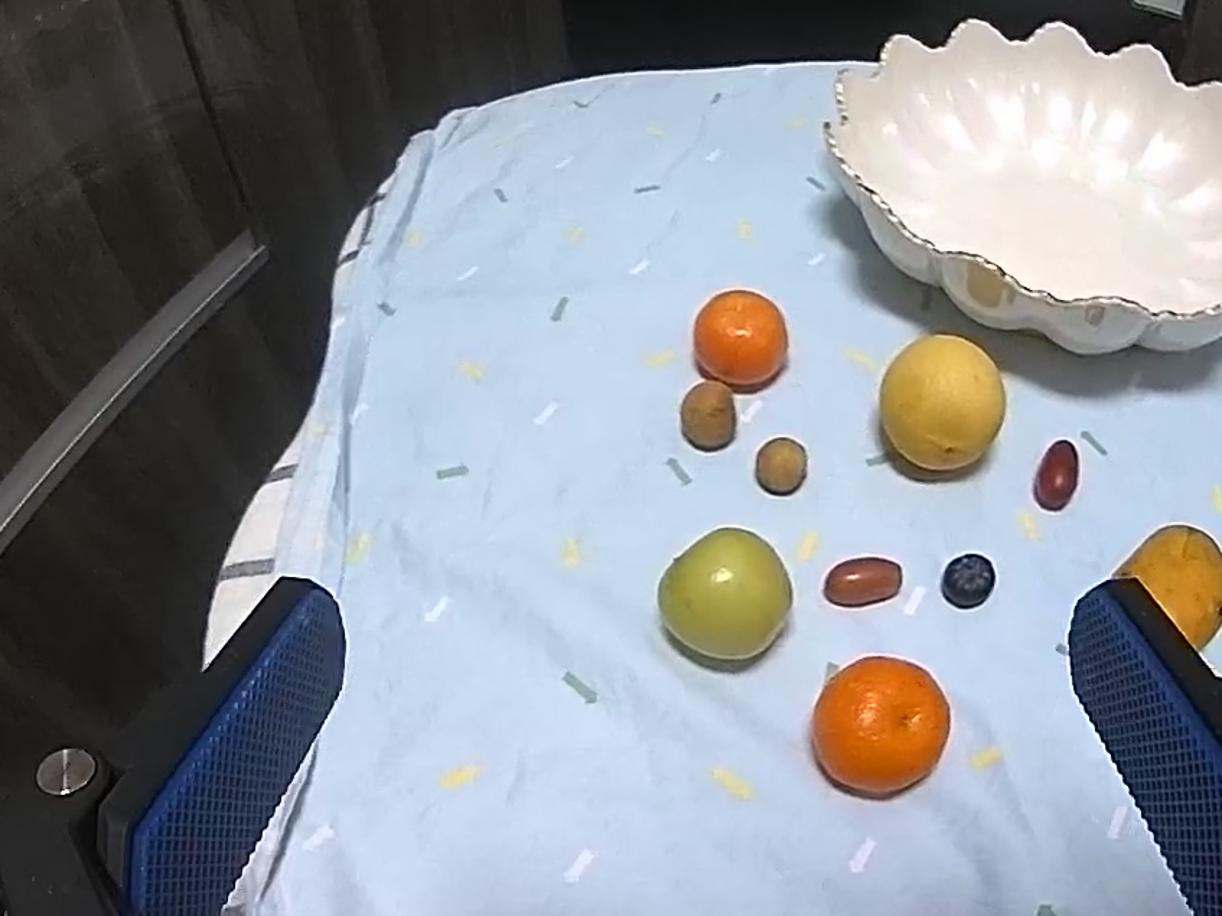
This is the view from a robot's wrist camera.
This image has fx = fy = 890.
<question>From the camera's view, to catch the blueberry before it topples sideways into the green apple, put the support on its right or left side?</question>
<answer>left</answer>
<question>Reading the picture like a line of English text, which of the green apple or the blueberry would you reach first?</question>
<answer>the green apple</answer>
